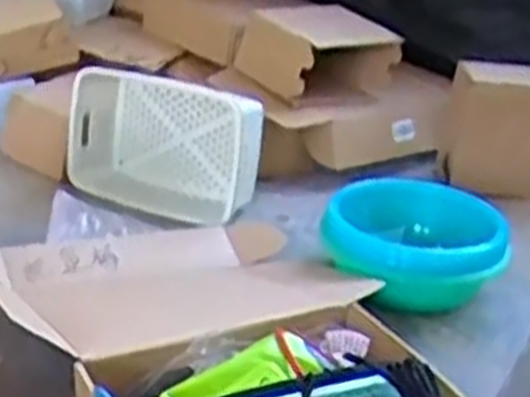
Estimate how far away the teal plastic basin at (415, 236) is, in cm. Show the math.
Endpoints: (323, 244), (511, 245)
Real span ≈ 24.6 cm
Span in pixels = √((511 − 323)² + (245 − 244)²) = 188 px
Focal length ≈ 990 px
Depth = focal length × real span ÷ span in pixels = 990 × 24.6 ÷ 188 = 129.5 cm
